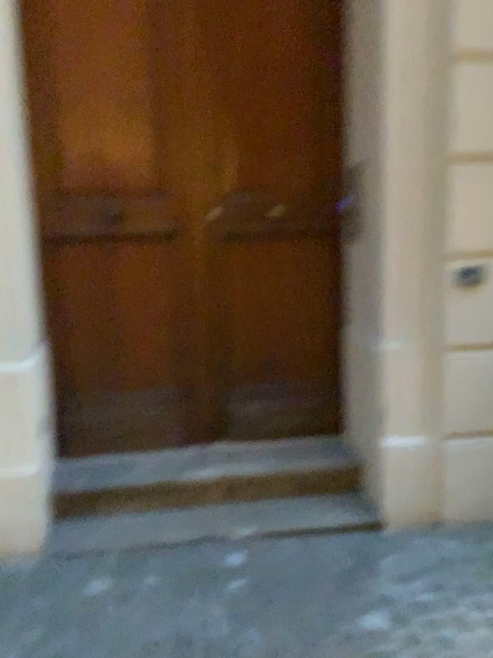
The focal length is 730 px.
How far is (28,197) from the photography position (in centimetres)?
275

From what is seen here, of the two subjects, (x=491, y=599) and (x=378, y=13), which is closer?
(x=491, y=599)

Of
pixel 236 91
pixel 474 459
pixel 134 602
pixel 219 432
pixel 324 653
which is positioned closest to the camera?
pixel 324 653

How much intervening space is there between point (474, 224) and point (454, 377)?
634mm

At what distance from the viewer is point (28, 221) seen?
9.02 ft

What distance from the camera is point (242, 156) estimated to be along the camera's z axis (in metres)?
3.31

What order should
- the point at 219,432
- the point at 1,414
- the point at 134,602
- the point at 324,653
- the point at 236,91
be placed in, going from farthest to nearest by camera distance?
the point at 219,432 → the point at 236,91 → the point at 1,414 → the point at 134,602 → the point at 324,653

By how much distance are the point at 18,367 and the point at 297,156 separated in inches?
61.3

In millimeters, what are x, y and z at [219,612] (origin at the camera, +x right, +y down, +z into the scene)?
(-89, 935, 2411)

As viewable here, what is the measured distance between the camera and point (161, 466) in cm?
323

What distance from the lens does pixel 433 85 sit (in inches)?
111

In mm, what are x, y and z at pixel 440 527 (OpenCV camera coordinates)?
(819, 838, 3051)

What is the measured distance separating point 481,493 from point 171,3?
249 cm

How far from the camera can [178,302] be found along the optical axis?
11.0ft

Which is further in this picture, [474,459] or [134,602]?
[474,459]

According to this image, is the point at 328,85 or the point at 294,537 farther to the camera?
the point at 328,85

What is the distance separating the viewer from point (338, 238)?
343cm

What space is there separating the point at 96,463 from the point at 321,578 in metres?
1.12

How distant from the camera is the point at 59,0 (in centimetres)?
309

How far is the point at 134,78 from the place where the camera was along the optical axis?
3.18 meters

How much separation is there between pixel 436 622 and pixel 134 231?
2015 mm

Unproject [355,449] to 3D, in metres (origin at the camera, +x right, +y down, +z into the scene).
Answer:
(0.50, 0.56, 3.35)

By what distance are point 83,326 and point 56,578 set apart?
3.68 ft
